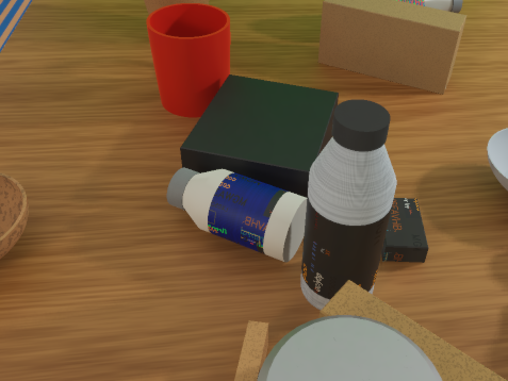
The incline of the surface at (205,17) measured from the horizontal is 89°.
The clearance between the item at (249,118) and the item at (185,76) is 0.7 cm.
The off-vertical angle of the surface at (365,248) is 0°.
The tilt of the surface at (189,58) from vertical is 2°.
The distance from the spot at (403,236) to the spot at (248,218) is 11.3 cm.
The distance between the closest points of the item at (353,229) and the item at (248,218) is 1.2 cm.
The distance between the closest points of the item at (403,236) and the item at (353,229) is 1.5 cm.
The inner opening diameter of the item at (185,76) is 6.9 cm.
